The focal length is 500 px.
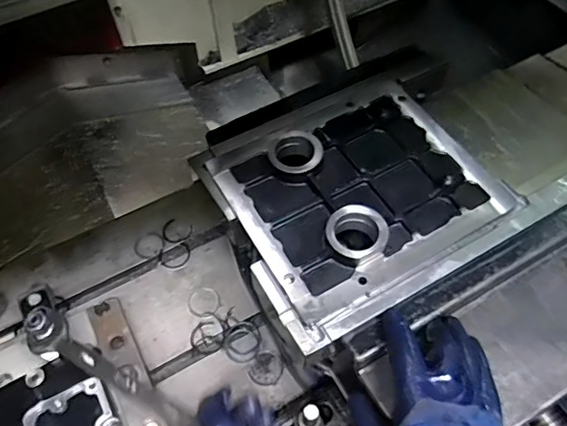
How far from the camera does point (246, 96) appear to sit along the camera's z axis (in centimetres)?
135.9

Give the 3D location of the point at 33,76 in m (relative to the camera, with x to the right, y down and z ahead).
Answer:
(-0.580, -0.317, 1.166)

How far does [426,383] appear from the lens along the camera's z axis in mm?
387

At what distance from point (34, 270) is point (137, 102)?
2.267 ft

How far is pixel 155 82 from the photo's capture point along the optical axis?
130.0 cm

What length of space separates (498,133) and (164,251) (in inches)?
23.31

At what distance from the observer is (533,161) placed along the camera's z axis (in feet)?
2.734

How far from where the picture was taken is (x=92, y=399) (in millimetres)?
555

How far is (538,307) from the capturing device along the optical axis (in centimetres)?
46.9

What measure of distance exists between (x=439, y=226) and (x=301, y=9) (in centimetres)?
100.4

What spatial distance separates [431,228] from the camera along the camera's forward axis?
0.487 m

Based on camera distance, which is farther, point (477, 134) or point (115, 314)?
point (477, 134)

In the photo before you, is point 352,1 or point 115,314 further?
point 352,1

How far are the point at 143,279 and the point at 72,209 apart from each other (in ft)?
1.439

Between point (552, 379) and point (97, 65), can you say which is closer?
point (552, 379)

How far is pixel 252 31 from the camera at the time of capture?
4.374 feet

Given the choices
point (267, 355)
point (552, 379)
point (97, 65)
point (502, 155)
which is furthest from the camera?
point (97, 65)

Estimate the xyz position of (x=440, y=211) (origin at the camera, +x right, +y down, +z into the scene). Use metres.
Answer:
(0.155, -0.001, 0.496)

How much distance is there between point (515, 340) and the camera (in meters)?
0.453

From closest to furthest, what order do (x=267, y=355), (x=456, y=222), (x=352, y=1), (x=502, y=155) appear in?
(x=456, y=222) < (x=267, y=355) < (x=502, y=155) < (x=352, y=1)

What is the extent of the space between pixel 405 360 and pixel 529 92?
68.9 cm

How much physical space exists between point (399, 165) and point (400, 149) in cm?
2.0

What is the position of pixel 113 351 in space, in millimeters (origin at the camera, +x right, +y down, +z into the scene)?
(-204, 167, 603)
